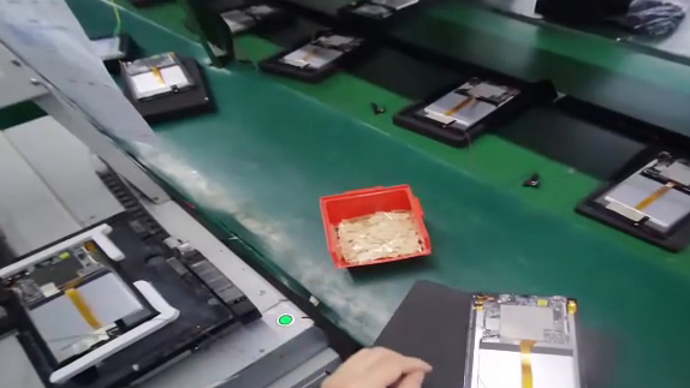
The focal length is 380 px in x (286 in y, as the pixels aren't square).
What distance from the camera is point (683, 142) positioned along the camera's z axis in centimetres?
61.0

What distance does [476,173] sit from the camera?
2.018ft

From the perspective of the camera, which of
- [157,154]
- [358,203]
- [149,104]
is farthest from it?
[149,104]

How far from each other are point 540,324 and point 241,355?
0.385 meters

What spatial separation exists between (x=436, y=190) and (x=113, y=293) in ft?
1.552

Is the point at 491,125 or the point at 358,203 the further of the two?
the point at 491,125

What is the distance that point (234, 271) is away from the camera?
0.602m

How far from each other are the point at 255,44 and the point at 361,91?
356 mm

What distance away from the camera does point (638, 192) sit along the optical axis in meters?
0.519

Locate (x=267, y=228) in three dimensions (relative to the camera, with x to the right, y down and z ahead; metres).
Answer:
(-0.116, 0.070, 0.610)

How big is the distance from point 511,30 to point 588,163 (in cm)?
68.9

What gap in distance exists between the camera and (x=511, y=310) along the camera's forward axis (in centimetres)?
38.2

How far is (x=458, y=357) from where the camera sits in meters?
0.351

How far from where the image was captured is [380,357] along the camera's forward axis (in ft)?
0.912

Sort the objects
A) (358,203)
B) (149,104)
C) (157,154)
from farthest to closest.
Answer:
(149,104) > (157,154) > (358,203)

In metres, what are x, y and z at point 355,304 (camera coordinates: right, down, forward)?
(0.011, 0.182, 0.464)

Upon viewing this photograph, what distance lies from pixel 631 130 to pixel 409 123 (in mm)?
390

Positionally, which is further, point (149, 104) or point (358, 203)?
point (149, 104)

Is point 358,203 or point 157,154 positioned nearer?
point 358,203

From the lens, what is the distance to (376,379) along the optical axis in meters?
0.258

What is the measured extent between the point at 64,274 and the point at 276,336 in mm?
291

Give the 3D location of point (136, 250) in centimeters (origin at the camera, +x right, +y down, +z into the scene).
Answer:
(-28.4, 10.7, 57.4)

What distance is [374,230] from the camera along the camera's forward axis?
21.19 inches
